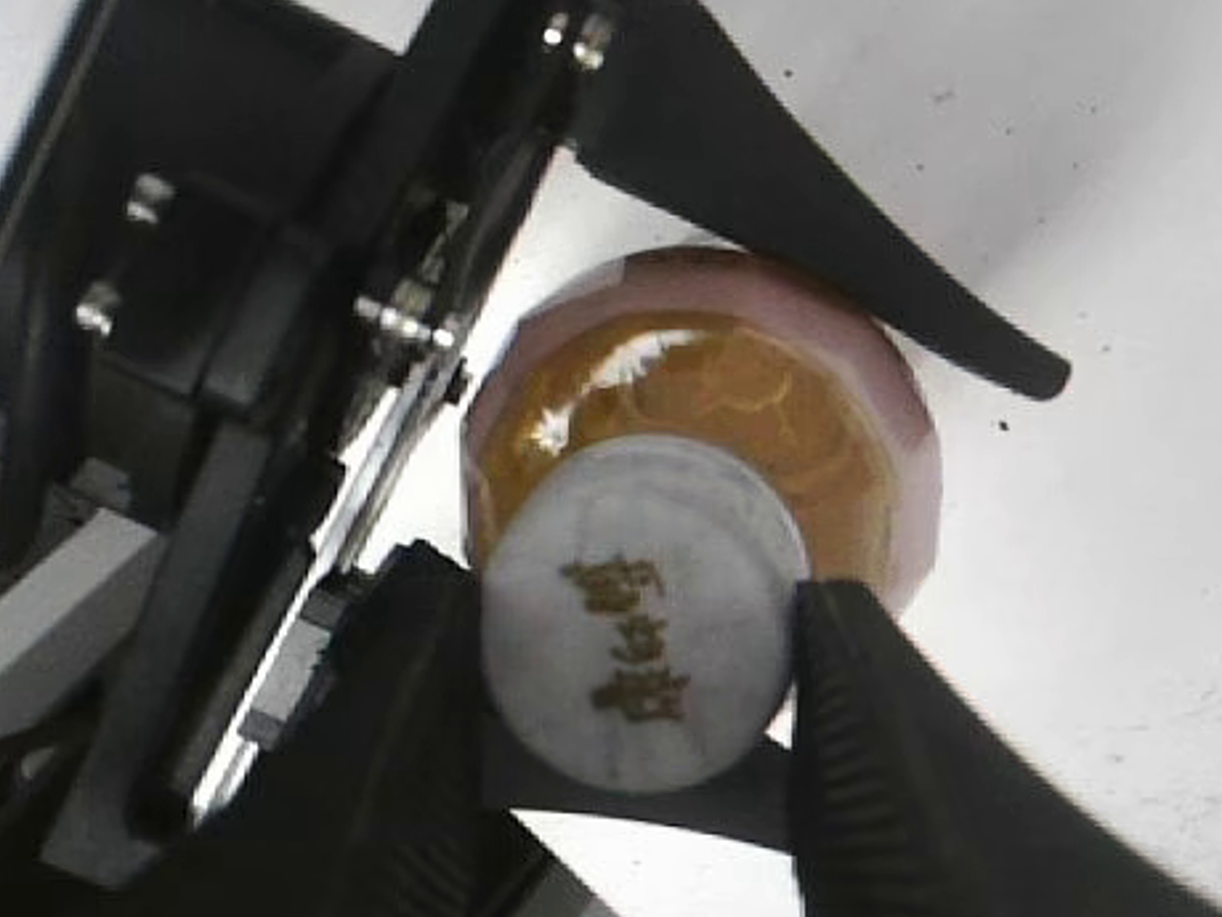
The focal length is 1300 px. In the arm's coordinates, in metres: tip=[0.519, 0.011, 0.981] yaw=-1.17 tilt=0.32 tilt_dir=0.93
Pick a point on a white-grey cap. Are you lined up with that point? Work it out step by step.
White-grey cap: pixel (636, 628)
Where the gripper would land: (642, 681)
Error right in the image ≈ 0.001 m
Error up in the image ≈ 0.009 m
Image right, in the arm's axes = (cos(yaw), sin(yaw)) = (cos(-1.17), sin(-1.17)) = (0.390, -0.921)
Image up, in the arm's axes = (-sin(yaw), cos(yaw)) = (0.921, 0.390)
Move = error right · image right + error up · image up = 0.001 · (0.390, -0.921) + 0.009 · (0.921, 0.390) = (0.009, 0.003) m
Goal = tip + move = (0.519, 0.011) + (0.009, 0.003) = (0.528, 0.014) m
Length of the move = √(0.009² + 0.003²) = 0.009 m
Lined up (within 0.02 m)? 0.009 < 0.02, so yes
